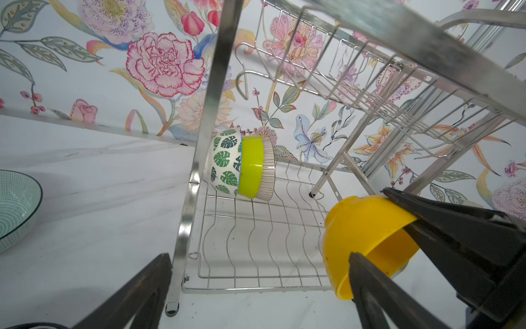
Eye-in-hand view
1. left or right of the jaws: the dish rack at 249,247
Left!
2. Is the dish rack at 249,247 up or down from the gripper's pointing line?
It's down in the gripper's frame.
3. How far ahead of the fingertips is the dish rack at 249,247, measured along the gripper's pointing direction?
Looks like 175 mm.
